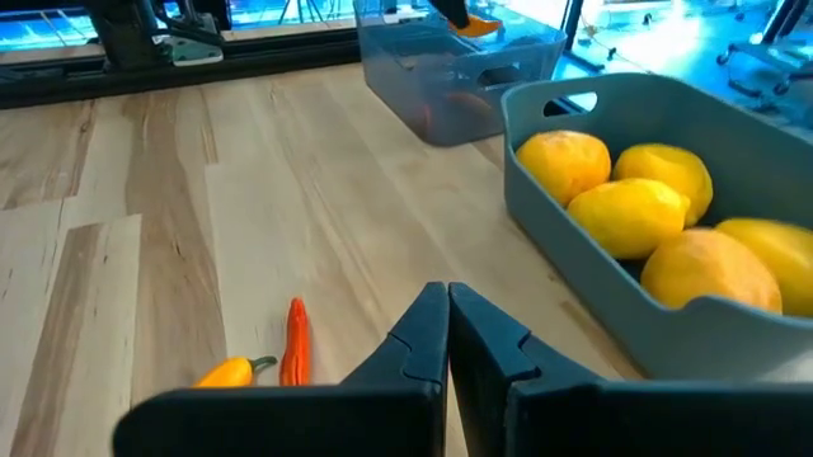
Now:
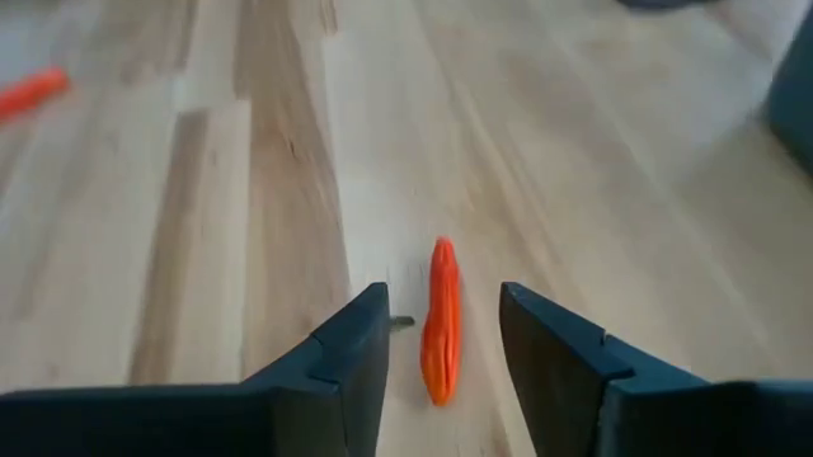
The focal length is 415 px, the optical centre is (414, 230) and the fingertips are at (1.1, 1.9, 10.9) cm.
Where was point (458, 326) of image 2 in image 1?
[307, 356]
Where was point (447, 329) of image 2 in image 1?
[298, 358]
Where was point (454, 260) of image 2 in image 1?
[304, 313]
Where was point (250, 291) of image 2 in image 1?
[139, 357]
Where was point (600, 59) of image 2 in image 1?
[410, 177]
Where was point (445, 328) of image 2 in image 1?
[296, 357]
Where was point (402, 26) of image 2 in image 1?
[270, 157]
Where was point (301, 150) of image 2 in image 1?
[186, 250]
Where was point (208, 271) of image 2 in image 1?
[99, 345]
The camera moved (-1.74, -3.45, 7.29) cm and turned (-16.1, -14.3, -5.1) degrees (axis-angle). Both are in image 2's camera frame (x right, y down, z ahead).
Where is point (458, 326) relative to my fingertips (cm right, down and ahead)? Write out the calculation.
Match in image 1: (307, 356)
Lens distortion: small
With the camera's turn undone = (307, 356) rotated by (16.1, 14.3, 5.1) degrees = (411, 229)
Shift in y = 229 − 326 = -97 px
Pixels from centre = 229 − 230 = -1 px
Depth = (focal length × move down − pixels from centre × move ahead) ÷ shift = (415 × (-3.45) − (-1) × 7.29) ÷ (-97) = (-1431.75 − (-7.29)) ÷ (-97) = -1424.46 ÷ (-97) = 14.7 cm
Right of the camera = (x − centre x) × depth ÷ focal length = (458 − 414) × 14.7 ÷ 415 = 1.6 cm
Down from the camera = (y − centre y) × depth ÷ focal length = (326 − 230) × 14.7 ÷ 415 = 3.4 cm
Offset = (right, down, depth) − fingertips = (1.6, 3.4, 14.7) − (1.1, 1.9, 10.9) = (0.5, 1.5, 3.8) cm
Between the fingers? no
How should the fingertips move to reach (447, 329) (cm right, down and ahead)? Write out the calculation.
Match in image 1: (298, 358)
Lens distortion: small
With the camera's turn undone = (298, 358) rotated by (16.1, 14.3, 5.1) degrees = (402, 229)
Shift in y = 229 − 329 = -100 px
Pixels from centre = 229 − 230 = -1 px
Depth = (focal length × move down − pixels from centre × move ahead) ÷ shift = (415 × (-3.45) − (-1) × 7.29) ÷ (-100) = (-1431.75 − (-7.29)) ÷ (-100) = -1424.46 ÷ (-100) = 14.2 cm
Right of the camera = (x − centre x) × depth ÷ focal length = (447 − 414) × 14.2 ÷ 415 = 1.1 cm
Down from the camera = (y − centre y) × depth ÷ focal length = (329 − 230) × 14.2 ÷ 415 = 3.4 cm
Offset = (right, down, depth) − fingertips = (1.1, 3.4, 14.2) − (1.1, 1.9, 10.9) = (0.0, 1.5, 3.3) cm
Between the fingers? no
